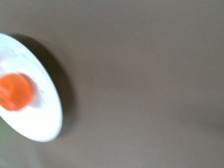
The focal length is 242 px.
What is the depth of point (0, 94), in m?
0.434
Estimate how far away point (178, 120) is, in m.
0.337
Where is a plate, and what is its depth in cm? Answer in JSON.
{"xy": [41, 120], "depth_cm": 48.9}
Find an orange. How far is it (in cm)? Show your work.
Location: (13, 91)
Edge pixels: (15, 73), (15, 111)
Apparent size = 111 - 73 = 38 px
Actual size ≈ 7.0 cm
Distance from the camera = focal length × actual size / apparent size = 242 × 7.0 / 38 = 44.6 cm
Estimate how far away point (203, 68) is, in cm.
28.4
